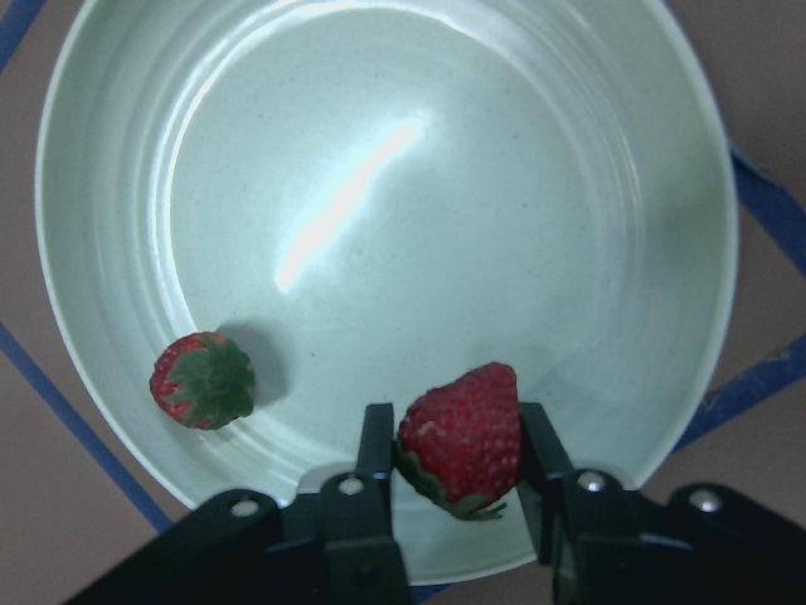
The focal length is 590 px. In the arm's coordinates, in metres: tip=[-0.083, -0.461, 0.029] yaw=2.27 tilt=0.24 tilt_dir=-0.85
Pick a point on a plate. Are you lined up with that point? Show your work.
Plate: at (401, 194)
Spot straight below the gripper: (455, 443)
Gap right in the picture ≈ -0.020 m
Gap up in the picture ≈ 0.065 m
Picture right, in the arm's axes = (cos(yaw), sin(yaw)) = (cos(2.27), sin(2.27)) = (-0.644, 0.765)
Picture up, in the arm's axes = (-sin(yaw), cos(yaw)) = (-0.765, -0.644)
Move = gap right × picture right + gap up × picture up = -0.020 × (-0.644, 0.765) + 0.065 × (-0.765, -0.644) = (-0.037, -0.057) m
Target = tip + move = (-0.083, -0.461) + (-0.037, -0.057) = (-0.120, -0.518) m
Length of the move = √((-0.037)² + (-0.057)²) = 0.068 m
Lined up (within 0.02 m)? 0.068 ≥ 0.02, so no
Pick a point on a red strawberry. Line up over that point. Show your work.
Red strawberry: at (203, 378)
Spot straight below the gripper: (455, 443)
Gap right in the picture ≈ -0.076 m
Gap up in the picture ≈ 0.013 m
Picture right, in the arm's axes = (cos(yaw), sin(yaw)) = (cos(2.27), sin(2.27)) = (-0.644, 0.765)
Picture up, in the arm's axes = (-sin(yaw), cos(yaw)) = (-0.765, -0.644)
Move = gap right × picture right + gap up × picture up = -0.076 × (-0.644, 0.765) + 0.013 × (-0.765, -0.644) = (0.039, -0.067) m
Target = tip + move = (-0.083, -0.461) + (0.039, -0.067) = (-0.044, -0.528) m
Length of the move = √(0.039² + (-0.067)²) = 0.078 m
Already lined up (within 0.02 m)? 0.078 ≥ 0.02, so no
